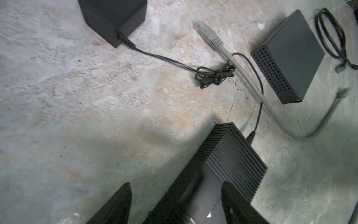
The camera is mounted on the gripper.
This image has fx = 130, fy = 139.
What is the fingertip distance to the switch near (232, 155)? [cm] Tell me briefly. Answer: 6.5 centimeters away.
